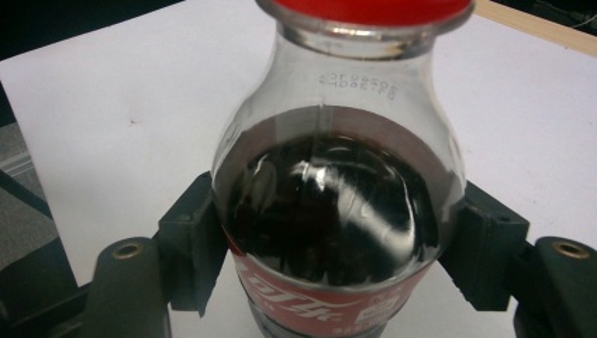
Comparing the spot at pixel [218, 221] with the bottle near [338, 211], the nearer to the camera is the bottle near [338, 211].
Between the bottle near [338, 211] and the spot at pixel [123, 120], the distance is 27 centimeters.
Measured from the camera, the closer of the spot at pixel [58, 120] and the spot at pixel [328, 248] is the spot at pixel [328, 248].
With the red label near [317, 299] set to zero depth, the spot at pixel [73, 141] sits at 19 centimeters.
Seen from the camera, the spot at pixel [123, 120] lies further off than the spot at pixel [485, 228] by about 20 centimeters.
